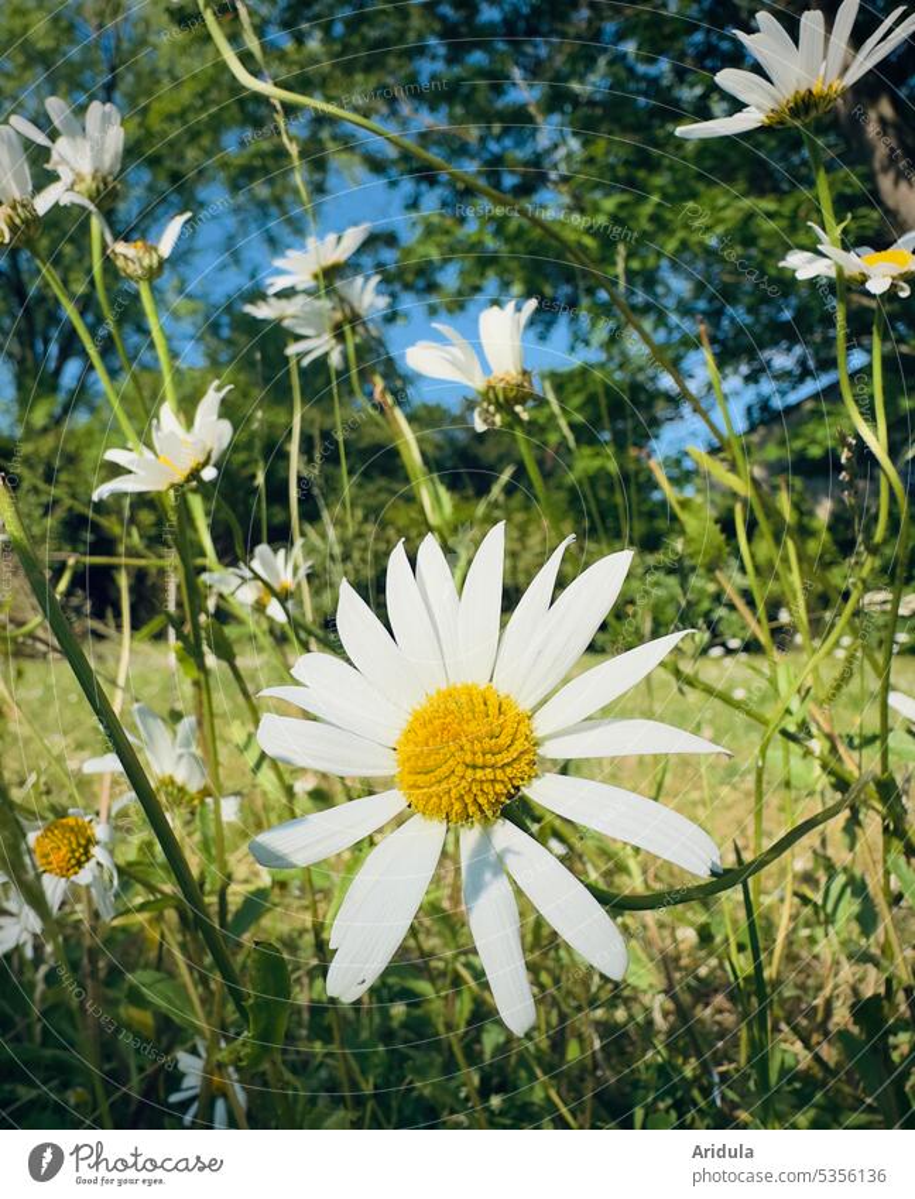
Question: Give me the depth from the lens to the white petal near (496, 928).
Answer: Approximately 0.127 metres

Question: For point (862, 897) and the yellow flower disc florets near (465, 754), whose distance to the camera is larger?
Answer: Point (862, 897)

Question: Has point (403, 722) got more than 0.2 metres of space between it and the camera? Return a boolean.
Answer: False

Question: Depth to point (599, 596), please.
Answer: Approximately 0.137 metres

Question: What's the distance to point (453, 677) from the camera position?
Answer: Approximately 0.143 metres

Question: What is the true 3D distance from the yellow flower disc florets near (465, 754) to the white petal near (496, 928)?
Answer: Approximately 0.018 metres

